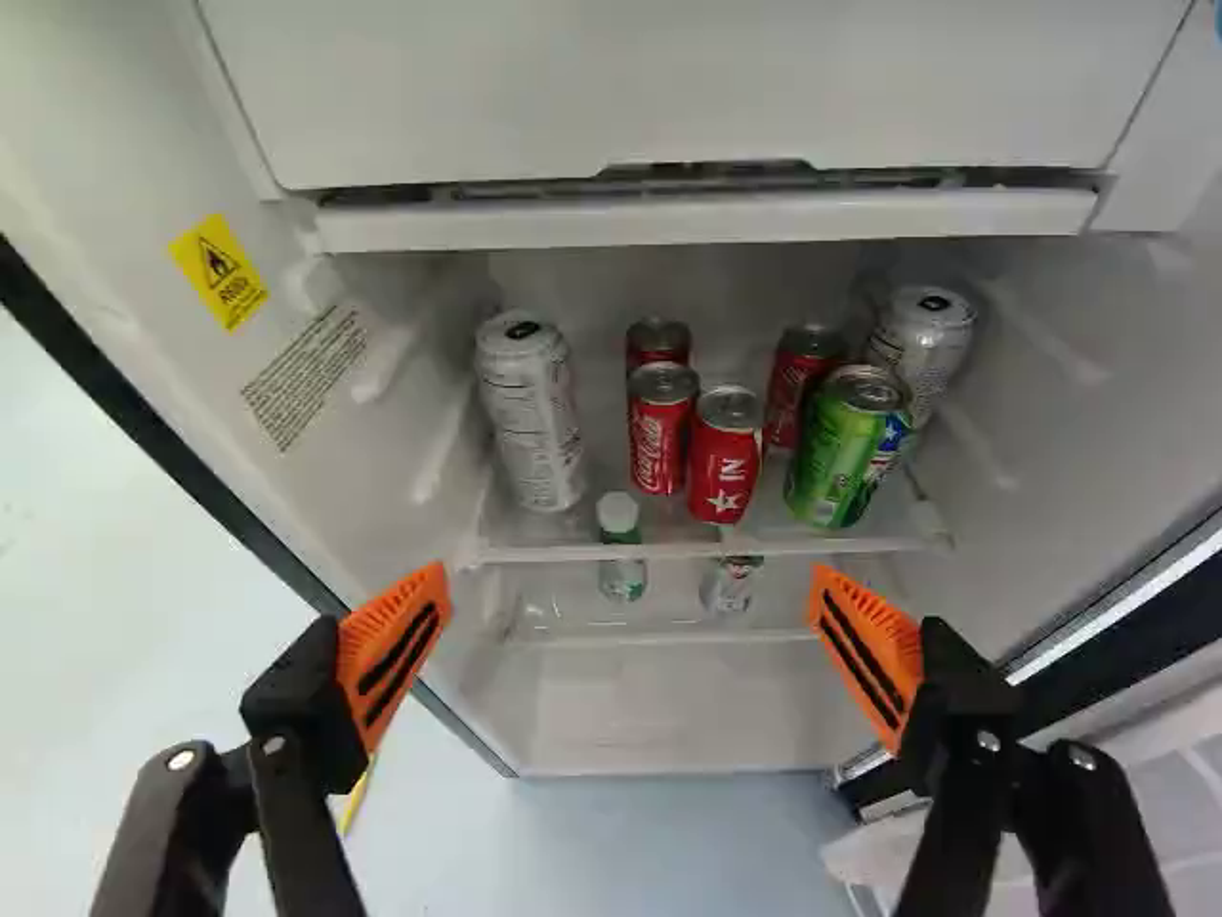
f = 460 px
If I stand where the camera is, which way do I move my hand to go from the white can at 524,371 to the green can at 854,419, right or left? right
Someone named the side of the white can at 524,371 that the green can at 854,419 is on and got it wrong. Which side did they name, left or right? left
